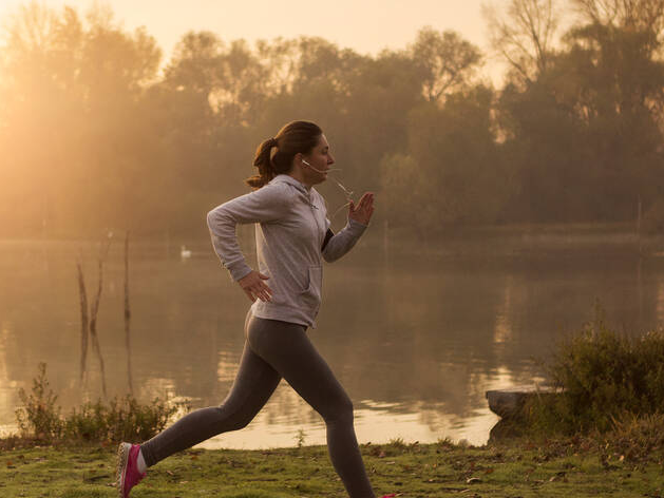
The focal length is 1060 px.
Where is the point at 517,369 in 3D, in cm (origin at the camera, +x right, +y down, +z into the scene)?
(320, 208, 1837)

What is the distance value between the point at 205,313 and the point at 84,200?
4603 centimetres

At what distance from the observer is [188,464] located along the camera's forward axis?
23.7ft

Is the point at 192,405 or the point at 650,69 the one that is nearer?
the point at 192,405

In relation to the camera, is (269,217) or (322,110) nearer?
(269,217)

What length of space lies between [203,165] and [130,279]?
31.6 meters

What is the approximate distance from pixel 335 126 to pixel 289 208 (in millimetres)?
65039

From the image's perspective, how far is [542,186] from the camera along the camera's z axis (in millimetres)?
69640

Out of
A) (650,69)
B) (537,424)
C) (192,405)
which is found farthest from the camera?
(650,69)

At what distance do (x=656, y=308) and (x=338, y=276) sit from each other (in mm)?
17791

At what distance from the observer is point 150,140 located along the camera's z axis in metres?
72.3

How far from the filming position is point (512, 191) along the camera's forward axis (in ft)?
218

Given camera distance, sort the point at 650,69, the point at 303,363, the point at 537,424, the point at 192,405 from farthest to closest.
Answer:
the point at 650,69 → the point at 192,405 → the point at 537,424 → the point at 303,363

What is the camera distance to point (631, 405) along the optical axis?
30.5ft

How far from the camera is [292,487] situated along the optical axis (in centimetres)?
624

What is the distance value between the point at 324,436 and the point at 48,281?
32170mm

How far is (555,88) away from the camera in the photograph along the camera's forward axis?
68.2m

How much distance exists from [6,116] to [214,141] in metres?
15.7

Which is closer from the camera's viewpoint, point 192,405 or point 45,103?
point 192,405

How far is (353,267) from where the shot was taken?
50258 mm

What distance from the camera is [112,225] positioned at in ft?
238

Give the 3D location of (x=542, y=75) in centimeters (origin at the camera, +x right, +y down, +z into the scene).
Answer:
(1364, -1128, 6908)

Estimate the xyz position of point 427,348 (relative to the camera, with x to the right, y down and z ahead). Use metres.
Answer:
(1.94, 2.03, 21.67)
